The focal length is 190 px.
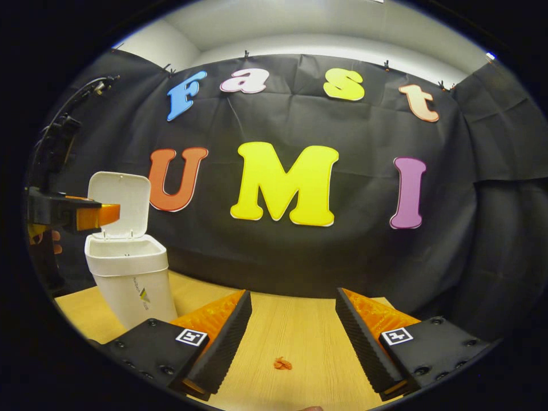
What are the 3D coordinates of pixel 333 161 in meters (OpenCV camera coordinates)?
(0.207, -0.177, 0.603)

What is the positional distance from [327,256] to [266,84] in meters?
0.90

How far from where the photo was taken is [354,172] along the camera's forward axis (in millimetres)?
591

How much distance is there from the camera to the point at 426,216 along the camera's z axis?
1.752ft

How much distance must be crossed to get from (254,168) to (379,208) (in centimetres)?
48.1

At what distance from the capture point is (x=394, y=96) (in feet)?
1.95

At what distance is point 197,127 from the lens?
2.363 ft

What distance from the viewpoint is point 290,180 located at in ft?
2.04

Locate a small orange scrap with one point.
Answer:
(283, 362)

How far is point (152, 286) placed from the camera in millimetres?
312

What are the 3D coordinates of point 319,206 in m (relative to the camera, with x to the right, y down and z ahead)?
(0.155, 0.003, 0.603)

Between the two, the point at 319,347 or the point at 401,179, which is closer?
the point at 319,347

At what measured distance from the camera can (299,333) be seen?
16.10 inches

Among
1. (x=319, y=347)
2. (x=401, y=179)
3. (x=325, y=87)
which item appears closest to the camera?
(x=319, y=347)

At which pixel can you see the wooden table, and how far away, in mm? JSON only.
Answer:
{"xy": [294, 337], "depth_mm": 392}

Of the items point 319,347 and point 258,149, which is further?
point 258,149

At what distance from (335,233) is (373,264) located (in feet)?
0.71

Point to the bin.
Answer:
(128,279)

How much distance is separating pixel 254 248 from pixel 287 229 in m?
0.14

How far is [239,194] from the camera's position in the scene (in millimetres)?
655
